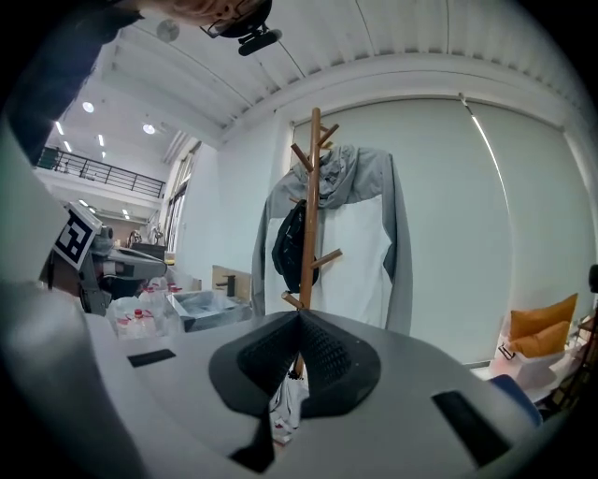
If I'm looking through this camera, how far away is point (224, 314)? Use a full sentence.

Point (224, 314) lies at roughly 0.718m from the camera.

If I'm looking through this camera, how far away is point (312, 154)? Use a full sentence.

Point (312, 154) lies at roughly 0.405m from the camera.

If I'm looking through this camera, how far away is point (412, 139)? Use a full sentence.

Point (412, 139) lies at roughly 0.732m from the camera.

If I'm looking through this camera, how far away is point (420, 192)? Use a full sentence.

Point (420, 192) lies at roughly 0.703m from the camera.

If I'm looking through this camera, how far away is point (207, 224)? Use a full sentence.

Point (207, 224) lies at roughly 1.519m from the camera.

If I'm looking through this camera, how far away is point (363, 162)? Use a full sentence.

Point (363, 162) lies at roughly 0.322m from the camera.

